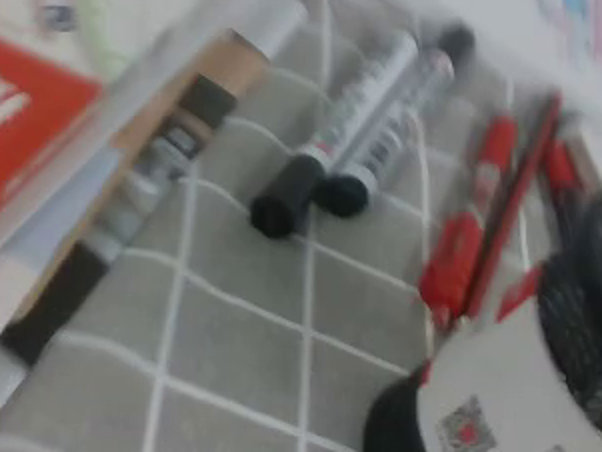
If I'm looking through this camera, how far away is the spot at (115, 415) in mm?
Around 320 millimeters.
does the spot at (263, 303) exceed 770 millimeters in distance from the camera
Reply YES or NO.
NO
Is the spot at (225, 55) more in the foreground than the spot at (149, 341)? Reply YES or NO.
NO
